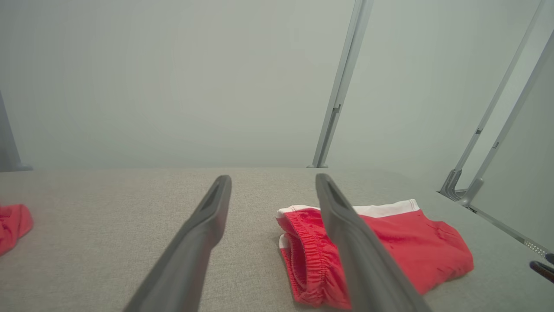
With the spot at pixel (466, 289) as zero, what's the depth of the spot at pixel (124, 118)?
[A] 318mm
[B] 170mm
[A]
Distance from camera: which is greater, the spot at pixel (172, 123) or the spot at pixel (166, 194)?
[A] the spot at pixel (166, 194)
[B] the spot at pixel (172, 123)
[B]
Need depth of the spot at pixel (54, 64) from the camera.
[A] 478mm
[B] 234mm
[A]
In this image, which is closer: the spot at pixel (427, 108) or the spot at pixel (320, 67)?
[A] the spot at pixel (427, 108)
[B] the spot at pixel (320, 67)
[B]
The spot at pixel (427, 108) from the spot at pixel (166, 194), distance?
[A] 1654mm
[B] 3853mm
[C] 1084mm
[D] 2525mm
[C]
